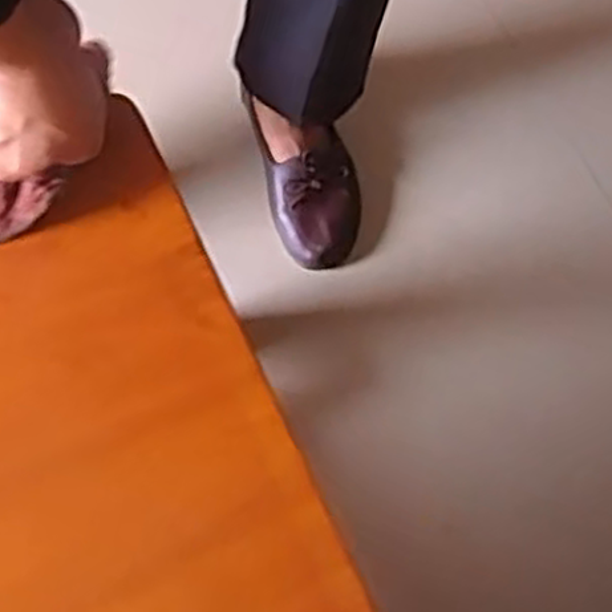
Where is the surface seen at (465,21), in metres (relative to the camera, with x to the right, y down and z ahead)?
(0.169, -0.301, 1.018)

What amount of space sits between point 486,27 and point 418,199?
199 mm

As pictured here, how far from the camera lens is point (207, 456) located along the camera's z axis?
52.7 centimetres

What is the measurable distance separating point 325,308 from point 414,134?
0.683 feet

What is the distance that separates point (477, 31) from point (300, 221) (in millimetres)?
283

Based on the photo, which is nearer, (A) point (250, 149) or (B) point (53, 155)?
(B) point (53, 155)

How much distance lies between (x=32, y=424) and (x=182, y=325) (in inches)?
3.72

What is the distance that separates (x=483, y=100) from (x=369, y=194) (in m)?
0.168

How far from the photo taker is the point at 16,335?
1.771ft

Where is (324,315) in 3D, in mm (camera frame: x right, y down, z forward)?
(19, 9, 1029)

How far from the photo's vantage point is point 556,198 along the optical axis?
1.094m

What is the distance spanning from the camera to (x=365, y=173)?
1.021m

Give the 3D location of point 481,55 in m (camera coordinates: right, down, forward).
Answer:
(0.189, -0.270, 1.039)

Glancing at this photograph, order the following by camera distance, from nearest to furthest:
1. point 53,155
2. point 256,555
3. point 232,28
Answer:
point 53,155 → point 256,555 → point 232,28

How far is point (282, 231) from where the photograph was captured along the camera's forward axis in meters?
1.010

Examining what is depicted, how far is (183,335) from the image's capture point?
542mm

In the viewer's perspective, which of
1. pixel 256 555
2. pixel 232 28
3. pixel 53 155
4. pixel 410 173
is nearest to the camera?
pixel 53 155

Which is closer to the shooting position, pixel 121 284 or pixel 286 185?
pixel 121 284

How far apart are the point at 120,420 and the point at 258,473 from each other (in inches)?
3.13

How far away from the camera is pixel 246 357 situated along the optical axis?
53.8 cm

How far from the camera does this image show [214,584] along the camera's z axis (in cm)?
51.8

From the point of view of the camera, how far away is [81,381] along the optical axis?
21.16 inches

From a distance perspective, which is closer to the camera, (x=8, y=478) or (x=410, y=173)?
(x=8, y=478)
